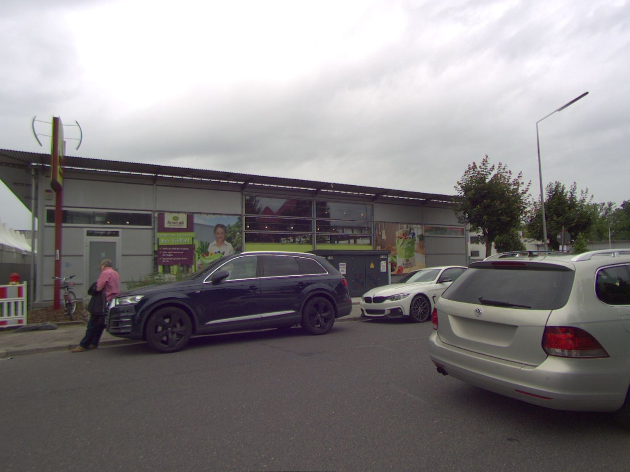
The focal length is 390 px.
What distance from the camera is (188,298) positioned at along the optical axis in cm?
669

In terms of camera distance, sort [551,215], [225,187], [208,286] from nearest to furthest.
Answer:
[208,286] < [225,187] < [551,215]

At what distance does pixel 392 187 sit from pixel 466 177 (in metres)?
4.17

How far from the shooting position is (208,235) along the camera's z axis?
643 inches

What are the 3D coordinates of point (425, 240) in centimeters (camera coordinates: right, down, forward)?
(655, 26, 2338)

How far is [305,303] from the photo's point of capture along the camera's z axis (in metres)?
7.89

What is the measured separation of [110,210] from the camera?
47.3 feet

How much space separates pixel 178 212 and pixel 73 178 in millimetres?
3911

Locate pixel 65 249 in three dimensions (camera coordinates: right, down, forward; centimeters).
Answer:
(-900, 48, 1358)

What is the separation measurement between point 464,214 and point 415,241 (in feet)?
9.86

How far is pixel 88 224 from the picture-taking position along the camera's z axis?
13903 millimetres

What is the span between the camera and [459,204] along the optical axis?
21241 millimetres

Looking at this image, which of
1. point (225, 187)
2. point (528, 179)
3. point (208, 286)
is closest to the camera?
point (208, 286)

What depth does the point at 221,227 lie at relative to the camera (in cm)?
1662

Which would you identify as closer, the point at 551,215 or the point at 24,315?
the point at 24,315

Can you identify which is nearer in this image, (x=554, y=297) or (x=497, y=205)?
(x=554, y=297)

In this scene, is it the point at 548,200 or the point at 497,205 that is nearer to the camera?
the point at 497,205

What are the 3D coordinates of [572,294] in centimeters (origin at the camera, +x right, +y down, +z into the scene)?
(297, 65, 462)

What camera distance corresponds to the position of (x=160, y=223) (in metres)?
15.3

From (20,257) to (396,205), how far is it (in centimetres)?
3140

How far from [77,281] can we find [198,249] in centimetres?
454

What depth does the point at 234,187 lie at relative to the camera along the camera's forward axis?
56.3 ft

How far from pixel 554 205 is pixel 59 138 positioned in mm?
28696
